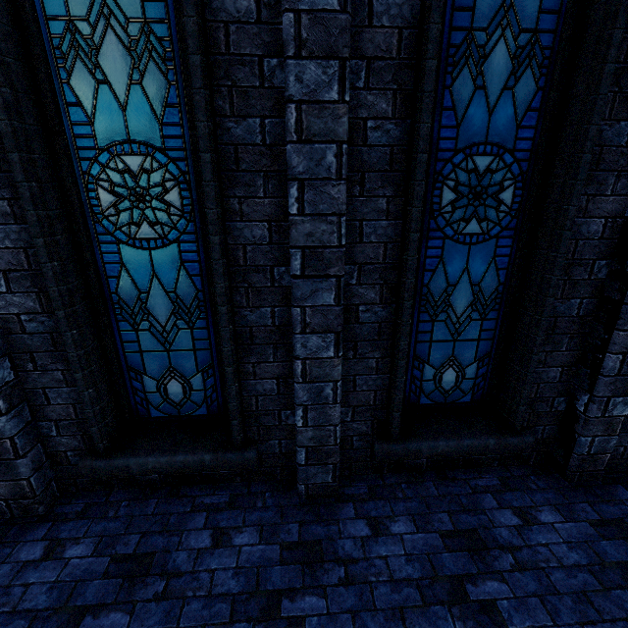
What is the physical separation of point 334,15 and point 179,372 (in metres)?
3.22

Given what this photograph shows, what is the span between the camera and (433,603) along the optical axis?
2.47 m

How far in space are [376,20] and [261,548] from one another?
14.3 ft

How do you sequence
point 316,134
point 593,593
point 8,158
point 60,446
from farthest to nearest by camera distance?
point 60,446
point 593,593
point 8,158
point 316,134

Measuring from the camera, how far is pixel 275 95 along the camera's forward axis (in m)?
2.33

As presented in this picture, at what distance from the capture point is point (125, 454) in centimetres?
320

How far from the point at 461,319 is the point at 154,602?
3690 millimetres

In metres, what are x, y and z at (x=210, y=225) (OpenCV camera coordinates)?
(-0.82, -0.70, 2.49)

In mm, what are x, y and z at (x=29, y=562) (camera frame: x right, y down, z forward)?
(-2506, 2194, 2770)

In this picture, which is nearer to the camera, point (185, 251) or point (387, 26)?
point (387, 26)

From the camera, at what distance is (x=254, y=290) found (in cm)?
282

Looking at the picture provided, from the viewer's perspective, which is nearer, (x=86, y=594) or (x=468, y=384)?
(x=86, y=594)

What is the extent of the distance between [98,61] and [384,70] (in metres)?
2.16

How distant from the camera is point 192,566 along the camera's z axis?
2730mm

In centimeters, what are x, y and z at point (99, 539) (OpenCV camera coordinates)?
(-202, 212, 296)

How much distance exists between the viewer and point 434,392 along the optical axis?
3.60 m

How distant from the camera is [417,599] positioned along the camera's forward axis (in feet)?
8.20

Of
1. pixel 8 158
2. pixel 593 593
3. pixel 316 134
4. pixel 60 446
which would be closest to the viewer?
pixel 316 134

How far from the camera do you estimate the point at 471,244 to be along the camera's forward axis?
3.05 m

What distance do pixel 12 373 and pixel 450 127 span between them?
14.7 feet

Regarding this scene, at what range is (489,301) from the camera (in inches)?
129

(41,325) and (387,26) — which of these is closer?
(387,26)

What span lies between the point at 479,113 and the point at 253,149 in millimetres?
1940
